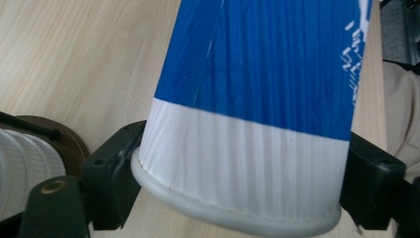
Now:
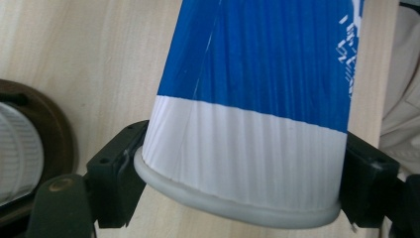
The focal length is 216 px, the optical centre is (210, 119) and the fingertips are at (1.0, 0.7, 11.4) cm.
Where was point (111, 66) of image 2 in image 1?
[135, 108]
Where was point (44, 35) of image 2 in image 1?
[81, 81]
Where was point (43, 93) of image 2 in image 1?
[73, 130]
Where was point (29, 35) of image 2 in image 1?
[69, 81]
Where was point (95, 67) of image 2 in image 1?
[121, 108]
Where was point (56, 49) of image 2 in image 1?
[90, 92]
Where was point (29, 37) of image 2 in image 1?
[68, 83]
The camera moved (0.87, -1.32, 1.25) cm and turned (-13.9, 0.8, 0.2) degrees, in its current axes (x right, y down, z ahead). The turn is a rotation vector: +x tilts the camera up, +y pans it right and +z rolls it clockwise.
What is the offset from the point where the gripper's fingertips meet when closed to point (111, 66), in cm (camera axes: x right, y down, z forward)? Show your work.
Same point in image 1: (135, 108)
Lens distortion: small
With the camera's turn undone = (135, 108) rotated by (13.9, -0.8, -0.2) degrees = (128, 54)
Disparity in x = 128 - 111 = 17 px
Pixels from centre = 128 - 210 = -82 px
Depth = (focal length * move right - pixels from centre * move ahead) / disparity = (216 * 0.87 - (-82) * 1.25) / 17 = (187.92 - (-102.5)) / 17 = 290.42 / 17 = 17.1 cm
Right of the camera = (x - centre x) * depth / focal length = (111 - 210) * 17.1 / 216 = -7.8 cm
Down from the camera = (y - centre y) * depth / focal length = (66 - 119) * 17.1 / 216 = -4.2 cm
Offset = (right, down, depth) - fingertips = (-7.8, -4.2, 17.1) - (1.0, 0.7, 11.4) = (-8.8, -4.9, 5.7) cm
Would the fingertips close on that exact spot? no
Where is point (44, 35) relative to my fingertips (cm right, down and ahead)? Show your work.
Same point in image 1: (81, 81)
Lens distortion: small
With the camera's turn undone = (81, 81) rotated by (13.9, -0.8, -0.2) degrees = (66, 23)
Disparity in x = 66 - 44 = 22 px
Pixels from centre = 66 - 210 = -144 px
Depth = (focal length * move right - pixels from centre * move ahead) / disparity = (216 * 0.87 - (-144) * 1.25) / 22 = (187.92 - (-180)) / 22 = 367.92 / 22 = 16.7 cm
Right of the camera: about -13.0 cm
Down from the camera: about -6.6 cm
Offset = (right, down, depth) - fingertips = (-13.0, -6.6, 16.7) - (1.0, 0.7, 11.4) = (-14.0, -7.3, 5.3) cm
Would the fingertips close on that exact spot? no
